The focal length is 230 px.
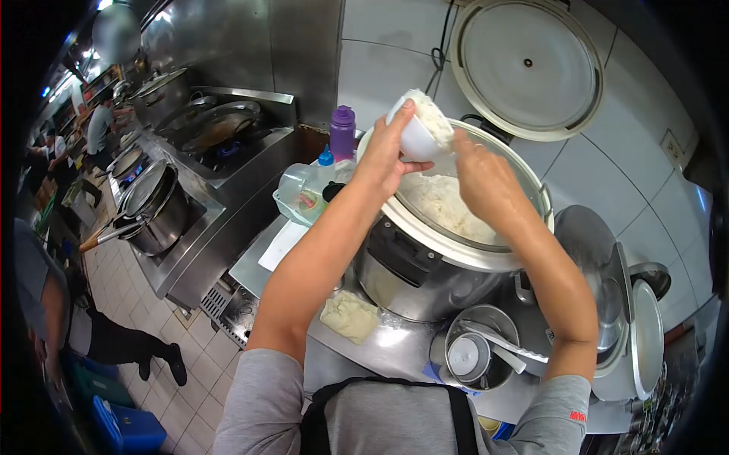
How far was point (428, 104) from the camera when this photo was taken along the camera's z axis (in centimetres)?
25.8

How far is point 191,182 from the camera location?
77.2 cm

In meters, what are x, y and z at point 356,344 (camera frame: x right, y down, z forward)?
(-0.037, 0.243, 0.502)

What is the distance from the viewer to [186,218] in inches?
26.60

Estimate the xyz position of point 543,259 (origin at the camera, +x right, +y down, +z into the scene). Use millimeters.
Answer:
(179, 20, 194)

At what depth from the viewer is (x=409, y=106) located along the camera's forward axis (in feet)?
0.81

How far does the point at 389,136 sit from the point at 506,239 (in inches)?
6.78

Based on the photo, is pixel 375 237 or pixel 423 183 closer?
pixel 375 237

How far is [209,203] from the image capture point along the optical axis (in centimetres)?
74.1

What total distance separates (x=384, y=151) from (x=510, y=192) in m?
0.14

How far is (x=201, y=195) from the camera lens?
74.8cm

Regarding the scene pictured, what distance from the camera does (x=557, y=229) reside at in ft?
1.30

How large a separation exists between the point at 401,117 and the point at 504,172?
132 mm

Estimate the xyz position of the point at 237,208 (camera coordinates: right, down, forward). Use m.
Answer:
(-0.513, -0.122, 0.782)

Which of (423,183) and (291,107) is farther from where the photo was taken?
(291,107)

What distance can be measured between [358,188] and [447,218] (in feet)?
0.96

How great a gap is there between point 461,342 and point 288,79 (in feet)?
3.41

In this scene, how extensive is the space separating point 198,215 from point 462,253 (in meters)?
0.89

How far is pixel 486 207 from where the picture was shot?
0.22 m

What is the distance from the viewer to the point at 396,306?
0.54 meters

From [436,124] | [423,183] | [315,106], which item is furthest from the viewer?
[315,106]

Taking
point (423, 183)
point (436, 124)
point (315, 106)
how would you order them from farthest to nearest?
point (315, 106) → point (423, 183) → point (436, 124)

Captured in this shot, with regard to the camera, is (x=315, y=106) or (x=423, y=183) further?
(x=315, y=106)
